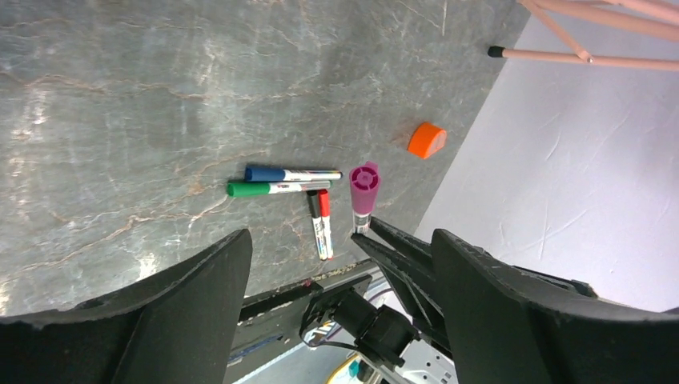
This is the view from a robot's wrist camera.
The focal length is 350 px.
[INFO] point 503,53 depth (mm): 592
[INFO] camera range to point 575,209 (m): 0.692
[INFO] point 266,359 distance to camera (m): 0.500
